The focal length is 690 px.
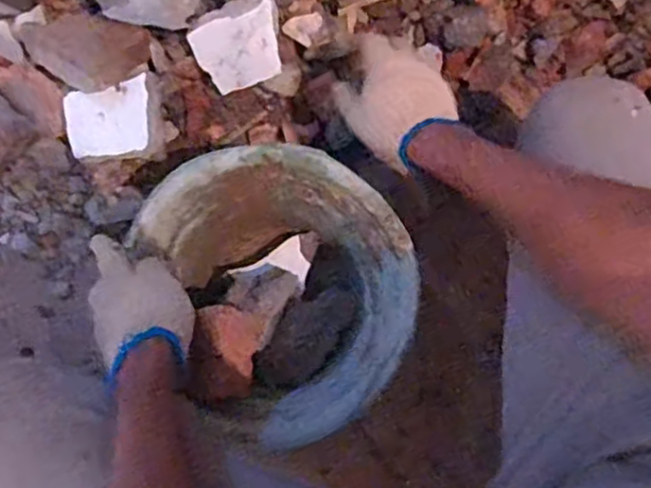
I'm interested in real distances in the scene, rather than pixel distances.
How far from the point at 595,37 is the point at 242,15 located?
415 millimetres

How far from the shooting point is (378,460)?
74.3 centimetres

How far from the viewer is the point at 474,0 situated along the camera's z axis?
0.80 metres

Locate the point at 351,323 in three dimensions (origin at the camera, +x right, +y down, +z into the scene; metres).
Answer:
(0.027, 0.084, 0.722)

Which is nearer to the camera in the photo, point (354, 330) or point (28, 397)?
point (28, 397)

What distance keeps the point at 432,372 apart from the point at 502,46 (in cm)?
39.3

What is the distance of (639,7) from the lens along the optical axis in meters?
0.78

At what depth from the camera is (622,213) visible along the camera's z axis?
440 millimetres

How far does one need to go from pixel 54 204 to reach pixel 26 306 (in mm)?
118

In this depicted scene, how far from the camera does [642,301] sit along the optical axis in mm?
427

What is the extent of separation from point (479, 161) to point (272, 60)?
0.923 feet

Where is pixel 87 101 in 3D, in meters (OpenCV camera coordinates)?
(-0.242, -0.145, 0.699)

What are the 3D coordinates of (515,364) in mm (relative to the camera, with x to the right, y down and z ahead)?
(157, 100, 567)

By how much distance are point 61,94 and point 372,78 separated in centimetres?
34.2

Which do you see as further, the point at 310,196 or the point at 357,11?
the point at 357,11

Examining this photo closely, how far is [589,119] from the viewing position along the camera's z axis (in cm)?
56.7

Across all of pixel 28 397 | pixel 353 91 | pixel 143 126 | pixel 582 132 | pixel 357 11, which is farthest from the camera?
pixel 357 11

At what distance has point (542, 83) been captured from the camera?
82.8 centimetres

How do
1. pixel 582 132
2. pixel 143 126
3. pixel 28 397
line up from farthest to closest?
pixel 143 126 > pixel 582 132 > pixel 28 397

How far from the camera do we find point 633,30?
788mm

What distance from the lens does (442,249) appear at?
81.4 cm

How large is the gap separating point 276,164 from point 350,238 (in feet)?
0.40
